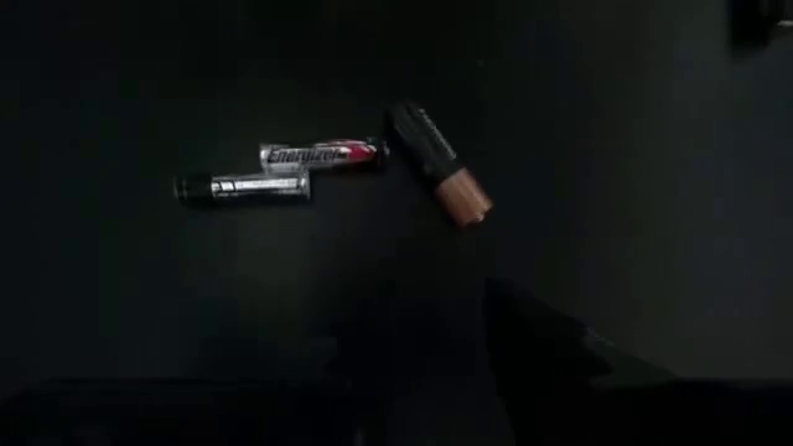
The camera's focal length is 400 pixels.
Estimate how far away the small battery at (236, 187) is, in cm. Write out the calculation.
Actual size: about 4.7 cm
Edge pixels: (174, 191), (310, 184)
Size in the image = sqrt((310 - 174)^2 + (191 - 184)^2) = 136 px
Distance = focal length * actual size / size in the image = 400 * 4.7 / 136 = 13.8 cm
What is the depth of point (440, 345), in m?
0.14
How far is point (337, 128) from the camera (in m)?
0.15
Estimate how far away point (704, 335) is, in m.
0.15
